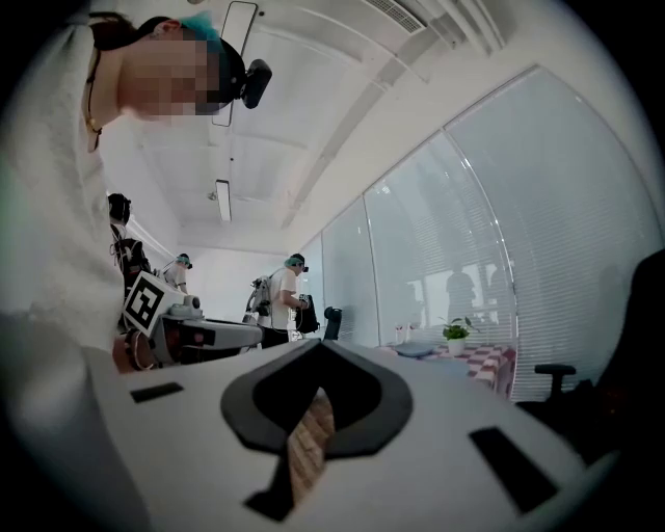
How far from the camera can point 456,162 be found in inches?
32.58

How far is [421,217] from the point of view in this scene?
112.0 cm

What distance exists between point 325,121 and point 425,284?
7.937 ft

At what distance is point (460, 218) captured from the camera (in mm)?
844

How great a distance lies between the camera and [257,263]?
3.979 meters

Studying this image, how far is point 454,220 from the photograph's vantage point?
2.904ft

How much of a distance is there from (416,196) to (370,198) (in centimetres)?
59.4

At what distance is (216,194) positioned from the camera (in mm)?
2333

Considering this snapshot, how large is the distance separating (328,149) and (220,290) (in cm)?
382.5

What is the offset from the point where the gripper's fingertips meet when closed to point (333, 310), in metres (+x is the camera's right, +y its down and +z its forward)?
(0.107, 0.518, 1.769)

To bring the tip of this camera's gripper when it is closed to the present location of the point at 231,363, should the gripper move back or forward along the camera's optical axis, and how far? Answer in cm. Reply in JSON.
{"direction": "back", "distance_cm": 4.2}

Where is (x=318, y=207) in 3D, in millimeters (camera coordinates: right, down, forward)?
(-121, -1065, 2849)

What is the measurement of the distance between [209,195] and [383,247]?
2.984m

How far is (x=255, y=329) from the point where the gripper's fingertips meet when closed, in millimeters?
125

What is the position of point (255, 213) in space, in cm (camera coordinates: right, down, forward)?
(-179.8, -129.8, 374.9)

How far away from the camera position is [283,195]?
326.9cm

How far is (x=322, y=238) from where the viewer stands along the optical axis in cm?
265.1

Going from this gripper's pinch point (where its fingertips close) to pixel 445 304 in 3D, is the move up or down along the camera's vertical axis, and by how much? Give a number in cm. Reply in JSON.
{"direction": "down", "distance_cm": 23.3}

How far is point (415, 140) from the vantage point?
1108mm

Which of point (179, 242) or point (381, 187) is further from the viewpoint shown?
point (179, 242)

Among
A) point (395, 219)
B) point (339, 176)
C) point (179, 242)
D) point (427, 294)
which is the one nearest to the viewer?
point (427, 294)

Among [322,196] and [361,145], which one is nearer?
[361,145]

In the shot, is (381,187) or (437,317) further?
(381,187)

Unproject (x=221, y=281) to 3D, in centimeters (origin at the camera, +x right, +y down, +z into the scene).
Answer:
(-255.2, 43.0, 347.2)

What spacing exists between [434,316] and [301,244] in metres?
2.923

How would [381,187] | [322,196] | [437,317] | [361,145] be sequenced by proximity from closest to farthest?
[437,317] < [381,187] < [361,145] < [322,196]

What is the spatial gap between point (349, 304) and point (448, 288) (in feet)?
3.770
